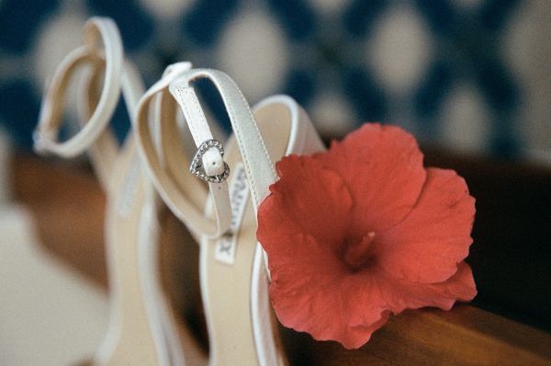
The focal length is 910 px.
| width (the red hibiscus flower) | 3.5 inches |
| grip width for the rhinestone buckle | 0.6 inches |
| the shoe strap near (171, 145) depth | 18.7 inches |
